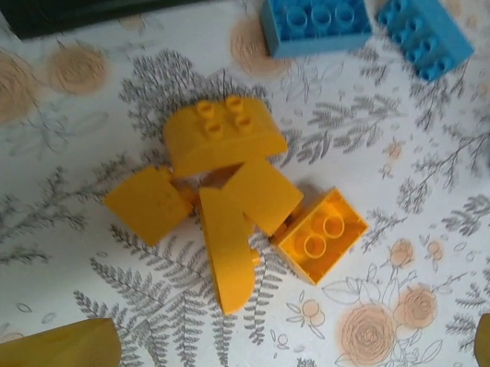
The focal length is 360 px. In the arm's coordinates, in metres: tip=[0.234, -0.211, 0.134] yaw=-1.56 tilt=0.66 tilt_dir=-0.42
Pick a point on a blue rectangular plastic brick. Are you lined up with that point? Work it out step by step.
Blue rectangular plastic brick: at (310, 22)
Where the gripper would land if lowered straight down: (240, 294)
Error right in the image ≈ 0.043 m
Error up in the image ≈ 0.157 m
Image right, in the arm's axes = (cos(yaw), sin(yaw)) = (cos(-1.56), sin(-1.56)) = (0.011, -1.000)
Image up, in the arm's axes = (-sin(yaw), cos(yaw)) = (1.000, 0.011)
Move = error right · image right + error up · image up = 0.043 · (0.011, -1.000) + 0.157 · (1.000, 0.011) = (0.157, -0.041) m
New position = tip + move = (0.234, -0.211) + (0.157, -0.041) = (0.391, -0.252) m
Length of the move = √(0.157² + (-0.041)²) = 0.162 m
Lined up (within 0.02 m)? 0.162 ≥ 0.02, so no
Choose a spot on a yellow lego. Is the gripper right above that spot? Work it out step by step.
Yellow lego: at (320, 236)
Where the gripper would land if lowered straight down: (240, 294)
Error right in the image ≈ 0.047 m
Error up in the image ≈ 0.028 m
Image right, in the arm's axes = (cos(yaw), sin(yaw)) = (cos(-1.56), sin(-1.56)) = (0.011, -1.000)
Image up, in the arm's axes = (-sin(yaw), cos(yaw)) = (1.000, 0.011)
Move = error right · image right + error up · image up = 0.047 · (0.011, -1.000) + 0.028 · (1.000, 0.011) = (0.029, -0.047) m
New position = tip + move = (0.234, -0.211) + (0.029, -0.047) = (0.263, -0.258) m
Length of the move = √(0.029² + (-0.047)²) = 0.055 m
Lined up (within 0.02 m)? 0.055 ≥ 0.02, so no
